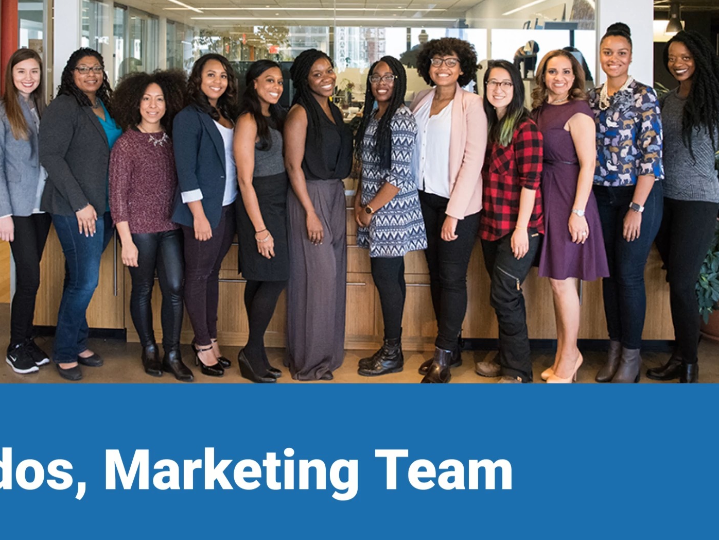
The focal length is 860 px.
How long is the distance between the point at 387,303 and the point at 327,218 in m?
0.47

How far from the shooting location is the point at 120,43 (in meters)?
5.17

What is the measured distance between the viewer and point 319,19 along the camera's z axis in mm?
5993

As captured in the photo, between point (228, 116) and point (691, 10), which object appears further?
point (691, 10)

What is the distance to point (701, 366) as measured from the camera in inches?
173

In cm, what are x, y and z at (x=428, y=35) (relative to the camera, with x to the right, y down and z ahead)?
(47, -160, 593)

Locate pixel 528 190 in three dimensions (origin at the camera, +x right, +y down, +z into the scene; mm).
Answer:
(683, -322, 3533)

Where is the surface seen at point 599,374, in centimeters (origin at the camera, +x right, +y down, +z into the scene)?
(109, 47, 398)

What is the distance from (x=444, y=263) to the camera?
3761 mm

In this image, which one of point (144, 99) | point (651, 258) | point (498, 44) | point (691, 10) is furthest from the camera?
point (691, 10)

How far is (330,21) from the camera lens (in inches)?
236

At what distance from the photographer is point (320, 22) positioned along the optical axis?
5985mm

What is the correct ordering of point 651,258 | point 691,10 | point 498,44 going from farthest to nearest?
point 691,10 → point 498,44 → point 651,258

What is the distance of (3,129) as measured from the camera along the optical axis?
3567 mm

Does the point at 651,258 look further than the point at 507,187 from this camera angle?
Yes

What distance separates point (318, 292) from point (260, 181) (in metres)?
0.56

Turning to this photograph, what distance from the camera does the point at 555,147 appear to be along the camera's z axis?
140 inches

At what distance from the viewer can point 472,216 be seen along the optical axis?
366cm

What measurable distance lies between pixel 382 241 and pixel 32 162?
1.54m

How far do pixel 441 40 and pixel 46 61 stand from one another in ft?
10.6

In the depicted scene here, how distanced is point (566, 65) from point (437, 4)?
9.13 ft

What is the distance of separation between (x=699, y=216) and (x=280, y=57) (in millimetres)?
3224

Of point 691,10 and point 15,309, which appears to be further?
point 691,10
